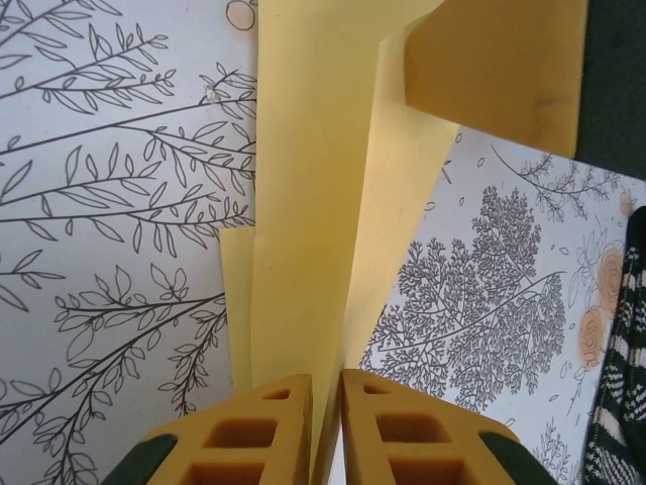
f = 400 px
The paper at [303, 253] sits 10.4 cm from the camera.
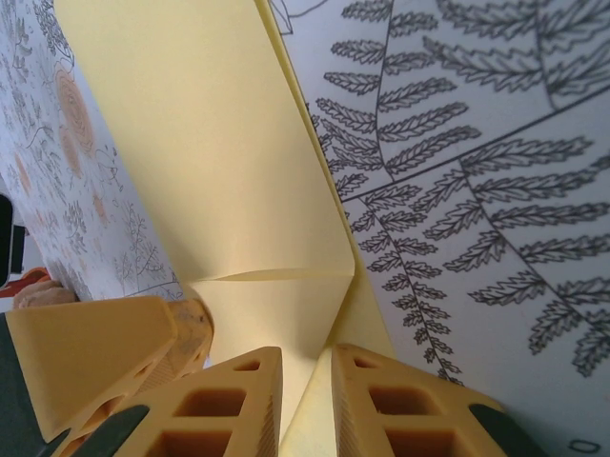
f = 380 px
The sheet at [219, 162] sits 9.9 cm from the camera.
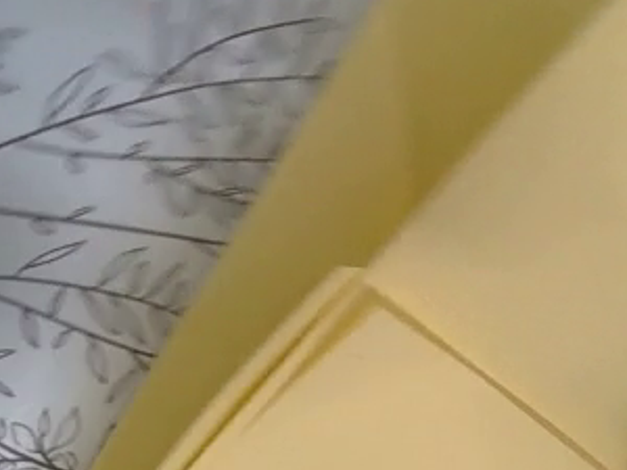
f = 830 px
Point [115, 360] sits 12.9 cm from the camera.
